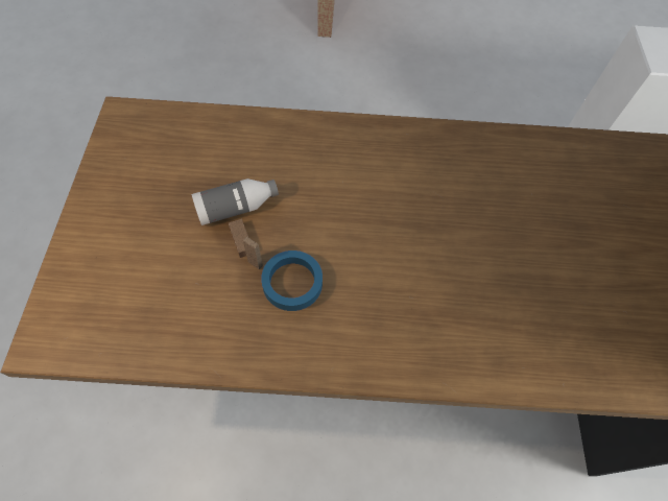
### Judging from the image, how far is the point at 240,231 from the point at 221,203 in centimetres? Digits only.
5.9

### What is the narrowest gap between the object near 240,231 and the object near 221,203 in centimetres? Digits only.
1.0

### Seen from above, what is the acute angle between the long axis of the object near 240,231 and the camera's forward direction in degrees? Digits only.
25

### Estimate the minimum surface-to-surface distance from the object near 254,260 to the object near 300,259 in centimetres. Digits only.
1.1

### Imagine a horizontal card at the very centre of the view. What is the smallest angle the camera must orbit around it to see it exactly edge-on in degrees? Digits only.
61

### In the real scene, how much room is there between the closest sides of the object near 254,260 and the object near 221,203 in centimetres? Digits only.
8.3

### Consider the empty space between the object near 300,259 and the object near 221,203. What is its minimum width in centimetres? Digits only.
10.2

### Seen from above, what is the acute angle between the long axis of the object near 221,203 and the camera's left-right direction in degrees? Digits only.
21

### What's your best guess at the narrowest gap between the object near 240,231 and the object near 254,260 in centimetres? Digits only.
0.8

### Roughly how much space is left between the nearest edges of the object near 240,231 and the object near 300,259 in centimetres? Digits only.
3.9

